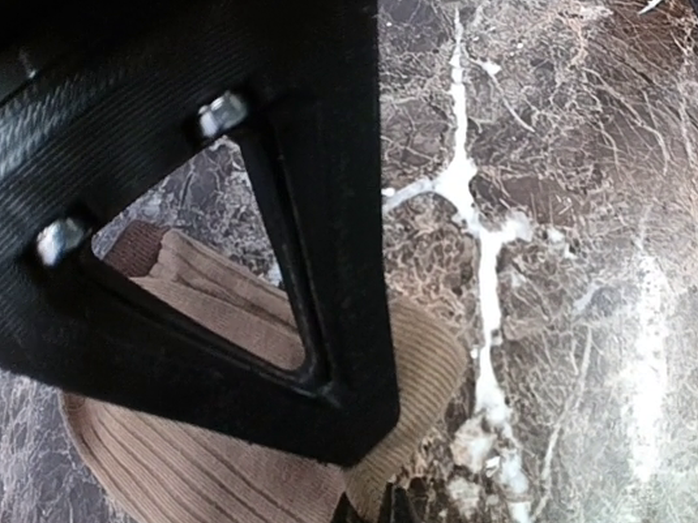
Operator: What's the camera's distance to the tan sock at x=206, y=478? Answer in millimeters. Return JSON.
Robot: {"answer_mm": 125}
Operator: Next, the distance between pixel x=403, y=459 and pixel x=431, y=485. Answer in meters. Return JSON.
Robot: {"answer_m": 0.011}
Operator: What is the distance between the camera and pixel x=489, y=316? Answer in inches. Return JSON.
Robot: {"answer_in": 4.9}
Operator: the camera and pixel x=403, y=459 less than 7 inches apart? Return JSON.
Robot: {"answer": true}
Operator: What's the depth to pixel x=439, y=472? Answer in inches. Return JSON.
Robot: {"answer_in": 4.3}
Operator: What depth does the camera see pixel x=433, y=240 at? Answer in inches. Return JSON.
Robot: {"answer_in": 5.5}
